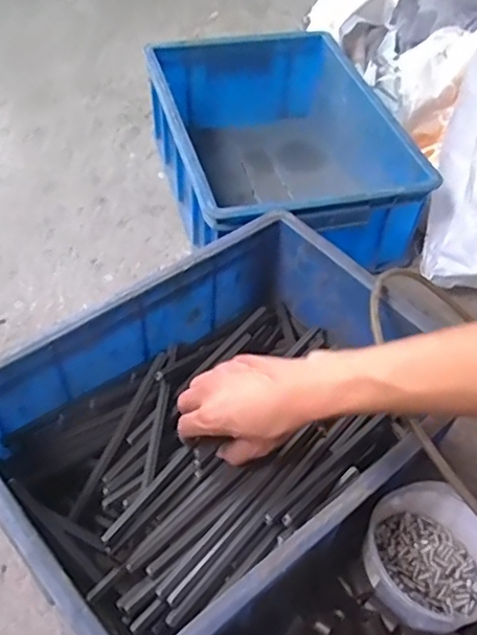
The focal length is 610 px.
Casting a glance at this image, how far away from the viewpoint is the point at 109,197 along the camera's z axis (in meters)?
0.92

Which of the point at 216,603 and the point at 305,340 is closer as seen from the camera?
the point at 216,603

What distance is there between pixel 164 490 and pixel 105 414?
10.2 centimetres

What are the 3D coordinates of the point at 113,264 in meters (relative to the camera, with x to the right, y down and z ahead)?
(-0.166, -0.071, 0.819)

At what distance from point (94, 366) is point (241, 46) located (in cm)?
60.6

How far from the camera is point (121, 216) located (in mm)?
890

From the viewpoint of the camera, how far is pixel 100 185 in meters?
0.94

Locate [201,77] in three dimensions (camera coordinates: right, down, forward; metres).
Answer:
(-0.058, -0.379, 0.975)

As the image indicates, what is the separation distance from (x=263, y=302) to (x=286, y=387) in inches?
10.95

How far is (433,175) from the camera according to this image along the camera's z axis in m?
0.74

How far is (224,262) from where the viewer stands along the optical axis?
655mm

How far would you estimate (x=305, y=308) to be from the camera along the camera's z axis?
2.371 ft

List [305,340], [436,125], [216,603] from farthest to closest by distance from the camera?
[436,125], [305,340], [216,603]

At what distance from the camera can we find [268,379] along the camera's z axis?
1.659 ft

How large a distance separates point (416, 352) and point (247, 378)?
14.6cm

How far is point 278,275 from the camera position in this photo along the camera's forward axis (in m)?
0.73

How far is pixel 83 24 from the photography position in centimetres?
131.0

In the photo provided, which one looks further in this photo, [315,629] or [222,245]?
[222,245]

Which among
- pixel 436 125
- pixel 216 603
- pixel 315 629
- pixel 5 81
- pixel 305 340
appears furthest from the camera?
pixel 5 81

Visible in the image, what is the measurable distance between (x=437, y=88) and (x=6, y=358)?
2.226 ft

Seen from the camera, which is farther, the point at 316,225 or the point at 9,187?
the point at 9,187

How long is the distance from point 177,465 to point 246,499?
0.08 meters

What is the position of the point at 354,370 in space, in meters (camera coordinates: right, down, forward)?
(0.089, 0.041, 0.465)
